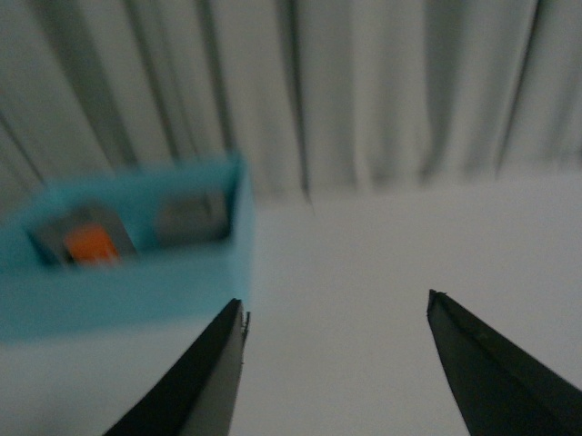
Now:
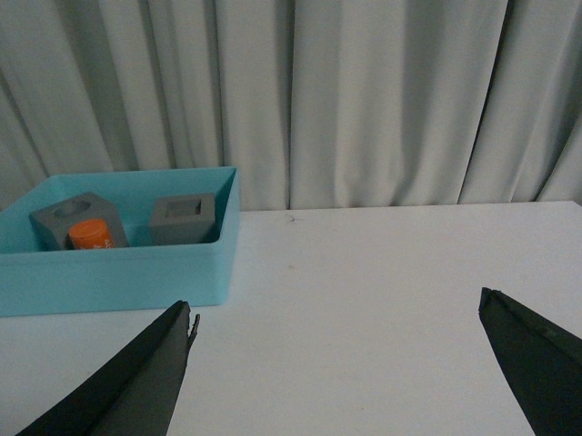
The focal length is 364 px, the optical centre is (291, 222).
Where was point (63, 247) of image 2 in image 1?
[63, 261]
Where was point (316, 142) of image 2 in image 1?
[329, 120]
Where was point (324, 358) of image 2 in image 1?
[364, 365]
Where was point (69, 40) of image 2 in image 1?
[46, 33]
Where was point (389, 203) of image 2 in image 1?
[415, 181]
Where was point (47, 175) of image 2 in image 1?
[45, 185]
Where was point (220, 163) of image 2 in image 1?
[227, 152]
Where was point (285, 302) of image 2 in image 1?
[313, 303]
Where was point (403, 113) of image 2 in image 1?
[424, 77]
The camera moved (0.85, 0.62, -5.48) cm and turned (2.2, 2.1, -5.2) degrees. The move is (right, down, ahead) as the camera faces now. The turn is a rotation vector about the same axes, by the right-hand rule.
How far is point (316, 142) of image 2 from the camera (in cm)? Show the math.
In image 1: (329, 120)
Lens distortion: small
Without the rotation = (329, 120) rotated by (-2.2, -2.1, 5.2) degrees = (324, 138)
Shift in x = 324 - 316 = 8 px, too small to triangulate
Estimated depth ≈ 61.1 cm
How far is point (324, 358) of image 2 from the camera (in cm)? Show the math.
In image 1: (364, 365)
Lens distortion: small
Without the rotation = (364, 365) rotated by (-2.2, -2.1, 5.2) degrees = (337, 386)
Shift in y = 386 - 358 = 28 px
Pixels from centre = 386 - 222 = 164 px
Depth = (focal length · move down - pixels from centre · move ahead) / shift = (364 · 0.62 - 164 · (-5.48)) / 28 = (225.68 - (-898.72)) / 28 = 1124.4 / 28 = 40.2 cm
